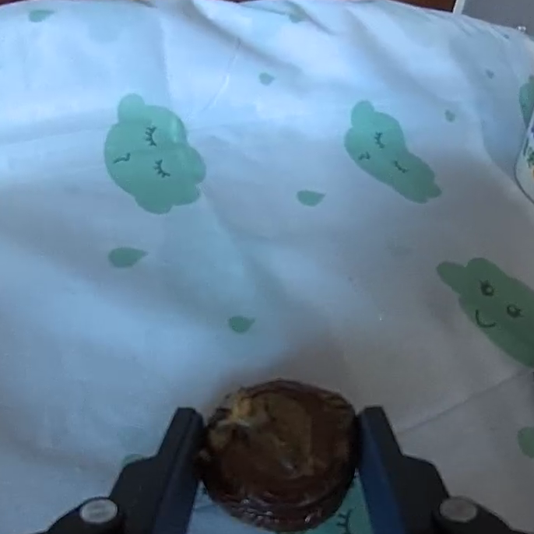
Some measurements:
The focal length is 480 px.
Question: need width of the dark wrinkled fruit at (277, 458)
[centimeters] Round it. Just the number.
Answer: 4

